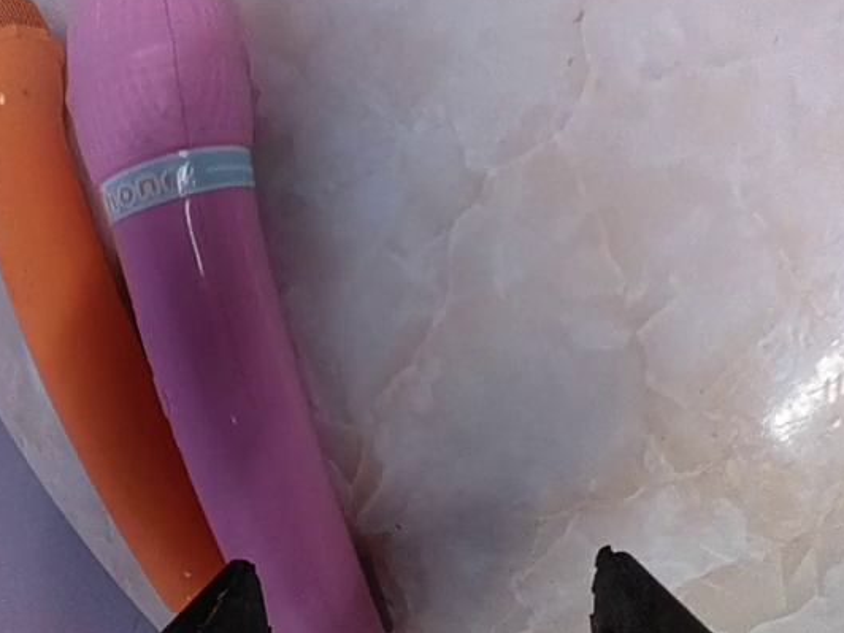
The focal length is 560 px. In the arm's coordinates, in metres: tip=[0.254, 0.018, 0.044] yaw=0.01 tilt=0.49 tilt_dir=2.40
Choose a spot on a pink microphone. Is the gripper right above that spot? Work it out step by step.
Pink microphone: pixel (157, 57)
Going straight down, the gripper lands at: (485, 498)
Error right in the picture: about -0.062 m
Error up in the picture: about 0.105 m
Picture right, in the arm's axes = (cos(yaw), sin(yaw)) = (cos(0.01), sin(0.01)) = (1.000, 0.010)
Picture up, in the arm's axes = (-sin(yaw), cos(yaw)) = (-0.010, 1.000)
Move = error right * picture right + error up * picture up = -0.062 * (1.000, 0.010) + 0.105 * (-0.010, 1.000) = (-0.063, 0.104) m
New position = tip + move = (0.254, 0.018) + (-0.063, 0.104) = (0.191, 0.122) m
Distance to move = sqrt((-0.063)^2 + 0.104^2) = 0.122 m
Lined up (within 0.02 m)? 0.122 >= 0.02, so no
